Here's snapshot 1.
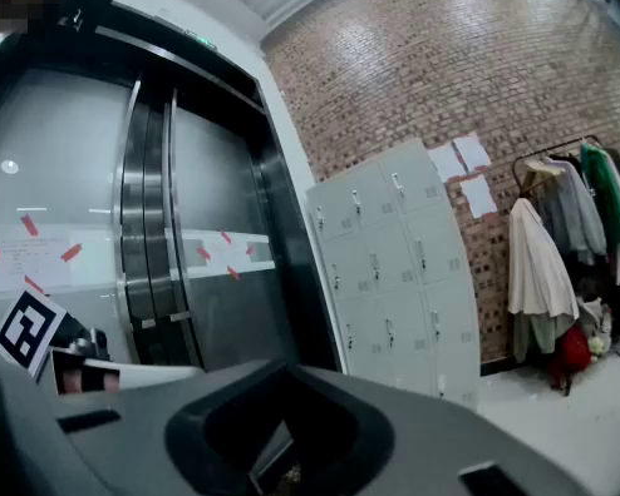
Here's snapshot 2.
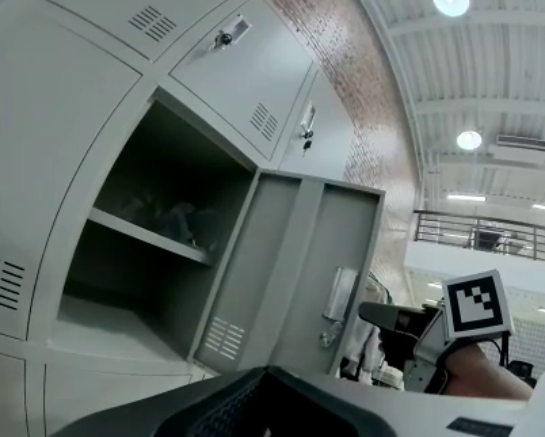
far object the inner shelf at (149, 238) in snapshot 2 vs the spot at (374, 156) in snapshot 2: spot at (374, 156) in snapshot 2
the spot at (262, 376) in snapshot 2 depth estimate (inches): 3.1
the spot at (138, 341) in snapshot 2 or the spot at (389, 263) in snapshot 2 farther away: spot at (389, 263) in snapshot 2
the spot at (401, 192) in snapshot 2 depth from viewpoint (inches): 138.7
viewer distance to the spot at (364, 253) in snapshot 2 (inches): 12.5
